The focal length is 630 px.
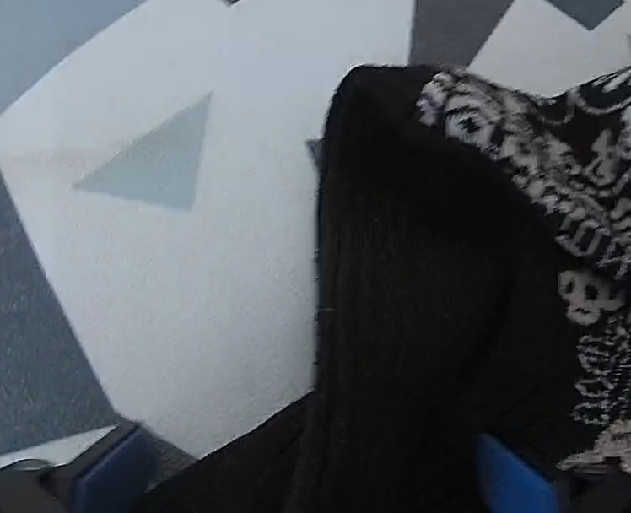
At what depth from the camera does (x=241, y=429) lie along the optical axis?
16.5 centimetres

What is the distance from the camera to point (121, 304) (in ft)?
0.60

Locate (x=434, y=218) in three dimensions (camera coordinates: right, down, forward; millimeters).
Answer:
(34, -11, 175)

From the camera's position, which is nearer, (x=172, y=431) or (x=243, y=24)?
(x=172, y=431)

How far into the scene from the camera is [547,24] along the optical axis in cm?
29.3

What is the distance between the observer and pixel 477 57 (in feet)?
0.88

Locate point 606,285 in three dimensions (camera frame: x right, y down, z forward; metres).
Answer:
(0.085, 0.008, 0.168)

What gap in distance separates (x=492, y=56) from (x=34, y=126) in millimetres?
200

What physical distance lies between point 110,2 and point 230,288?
0.557 ft

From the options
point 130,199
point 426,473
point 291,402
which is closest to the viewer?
point 426,473

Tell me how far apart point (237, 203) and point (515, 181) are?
0.298 ft

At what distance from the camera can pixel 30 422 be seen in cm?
16.0

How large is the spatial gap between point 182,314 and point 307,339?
38 millimetres

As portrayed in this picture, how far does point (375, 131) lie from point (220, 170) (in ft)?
0.20

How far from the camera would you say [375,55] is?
0.849 ft

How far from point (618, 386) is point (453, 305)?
53 mm

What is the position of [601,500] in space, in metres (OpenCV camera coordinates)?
(0.044, 0.037, 0.083)

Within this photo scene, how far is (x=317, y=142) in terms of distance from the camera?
0.743 feet

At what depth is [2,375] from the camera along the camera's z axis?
0.550ft

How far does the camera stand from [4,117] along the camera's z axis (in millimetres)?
226

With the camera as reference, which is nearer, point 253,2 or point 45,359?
point 45,359

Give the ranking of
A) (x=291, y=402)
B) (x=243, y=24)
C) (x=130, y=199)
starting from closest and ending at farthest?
(x=291, y=402) → (x=130, y=199) → (x=243, y=24)

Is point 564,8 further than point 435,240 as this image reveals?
Yes
